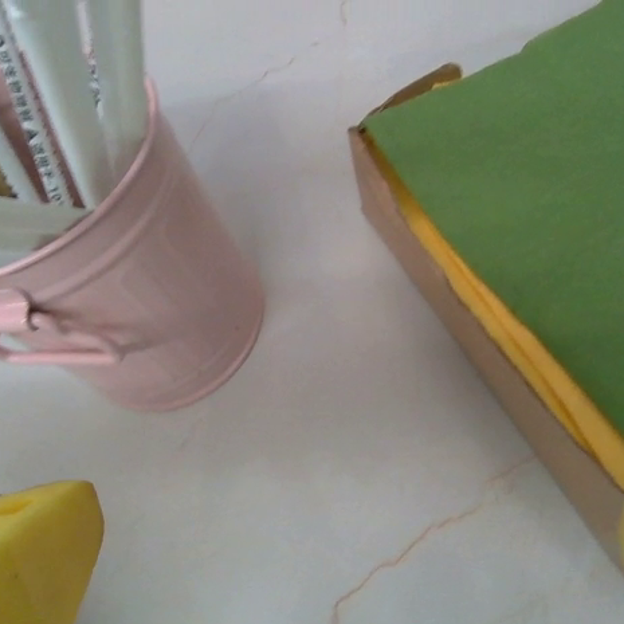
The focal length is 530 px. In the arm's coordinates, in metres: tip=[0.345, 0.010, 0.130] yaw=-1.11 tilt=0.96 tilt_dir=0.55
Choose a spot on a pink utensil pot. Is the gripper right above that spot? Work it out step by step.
Pink utensil pot: pixel (142, 301)
Going straight down, the gripper lands at: (397, 556)
Gap right in the picture ≈ -0.076 m
Gap up in the picture ≈ 0.071 m
Picture right, in the arm's axes = (cos(yaw), sin(yaw)) = (cos(-1.11), sin(-1.11)) = (0.445, -0.896)
Picture up, in the arm's axes = (-sin(yaw), cos(yaw)) = (0.896, 0.445)
Move = gap right × picture right + gap up × picture up = -0.076 × (0.445, -0.896) + 0.071 × (0.896, 0.445) = (0.030, 0.100) m
Target = tip + move = (0.345, 0.010) + (0.030, 0.100) = (0.375, 0.110) m
Distance to move = √(0.030² + 0.100²) = 0.104 m
Lined up (within 0.02 m)? 0.104 ≥ 0.02, so no
